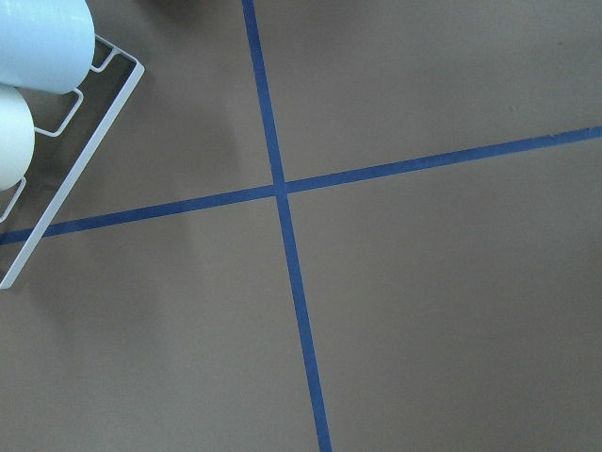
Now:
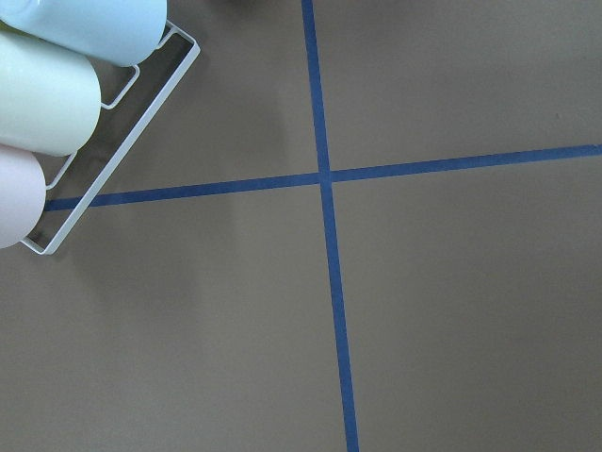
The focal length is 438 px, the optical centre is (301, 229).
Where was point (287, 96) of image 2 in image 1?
[236, 109]
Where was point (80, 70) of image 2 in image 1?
[7, 102]
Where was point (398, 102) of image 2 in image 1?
[349, 107]
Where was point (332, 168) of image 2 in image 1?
[286, 179]
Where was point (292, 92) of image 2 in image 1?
[241, 105]
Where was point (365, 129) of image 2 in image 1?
[317, 137]
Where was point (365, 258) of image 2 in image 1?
[326, 267]
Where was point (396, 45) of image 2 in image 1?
[342, 50]
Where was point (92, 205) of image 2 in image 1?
[46, 235]
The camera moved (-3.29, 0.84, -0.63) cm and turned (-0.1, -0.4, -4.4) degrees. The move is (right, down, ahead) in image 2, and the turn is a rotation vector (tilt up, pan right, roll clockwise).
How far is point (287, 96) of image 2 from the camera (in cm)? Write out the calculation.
Match in image 1: (236, 109)
Lens distortion: small
With the camera's turn undone = (236, 109) rotated by (0.1, 0.4, 4.4) degrees = (249, 104)
Parallax in x = 249 - 287 = -38 px
Pixels from centre = 249 - 301 = -52 px
Depth = (focal length * move right - pixels from centre * move ahead) / parallax = (438 * (-3.29) - (-52) * (-0.63)) / (-38) = (-1441.02 - 32.76) / (-38) = -1473.78 / (-38) = 38.8 cm
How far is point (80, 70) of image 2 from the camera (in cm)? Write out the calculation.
Match in image 1: (7, 102)
Lens distortion: small
With the camera's turn undone = (7, 102) rotated by (0.1, 0.4, 4.4) degrees = (22, 80)
Parallax in x = 22 - 80 = -58 px
Pixels from centre = 22 - 301 = -279 px
Depth = (focal length * move right - pixels from centre * move ahead) / parallax = (438 * (-3.29) - (-279) * (-0.63)) / (-58) = (-1441.02 - 175.77) / (-58) = -1616.79 / (-58) = 27.9 cm
